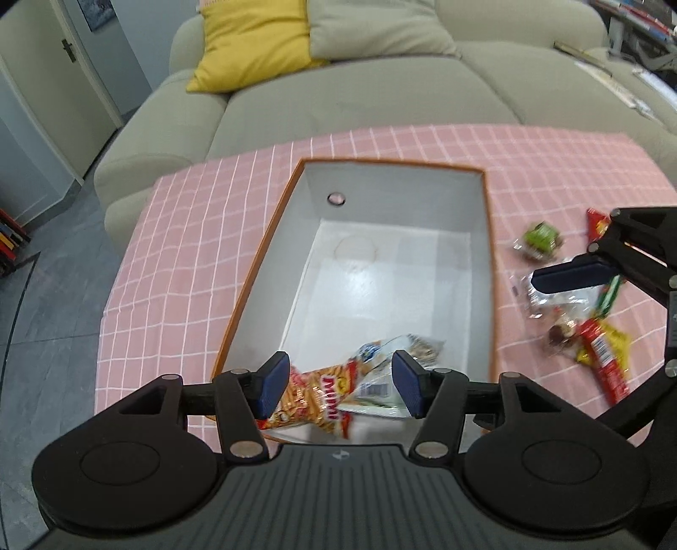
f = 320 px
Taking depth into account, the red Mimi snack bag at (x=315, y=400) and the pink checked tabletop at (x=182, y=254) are 32.0 centimetres apart.
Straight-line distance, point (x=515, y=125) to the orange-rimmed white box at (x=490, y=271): 49.0 centimetres.
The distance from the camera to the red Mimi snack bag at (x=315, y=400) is 27.4 centimetres.
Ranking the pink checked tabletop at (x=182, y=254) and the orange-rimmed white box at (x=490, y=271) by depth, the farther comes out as the pink checked tabletop.
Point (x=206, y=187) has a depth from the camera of 52.7 centimetres.
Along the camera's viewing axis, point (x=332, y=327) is 35.4 centimetres out.
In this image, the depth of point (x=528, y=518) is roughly 3.3 centimetres.
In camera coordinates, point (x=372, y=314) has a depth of 35.4 centimetres.
